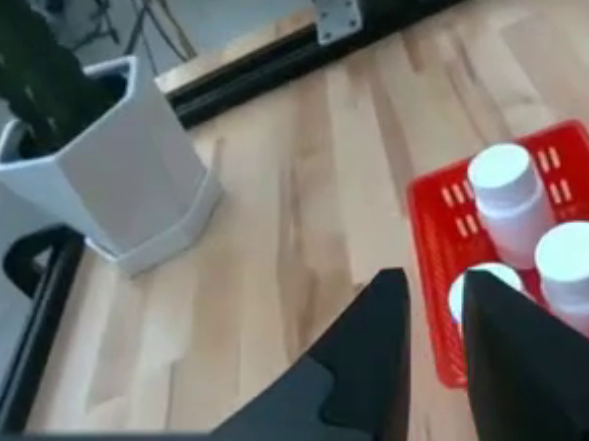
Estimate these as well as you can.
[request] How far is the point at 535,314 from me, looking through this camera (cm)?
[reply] Approximately 8.4 cm.
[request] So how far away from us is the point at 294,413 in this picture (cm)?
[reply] Approximately 6.3 cm.
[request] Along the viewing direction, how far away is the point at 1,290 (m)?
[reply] Approximately 2.461 m.
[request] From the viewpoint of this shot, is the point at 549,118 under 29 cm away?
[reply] No.
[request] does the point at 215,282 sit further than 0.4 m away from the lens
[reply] Yes.
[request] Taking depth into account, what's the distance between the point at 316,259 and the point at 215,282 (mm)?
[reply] Approximately 90 mm.
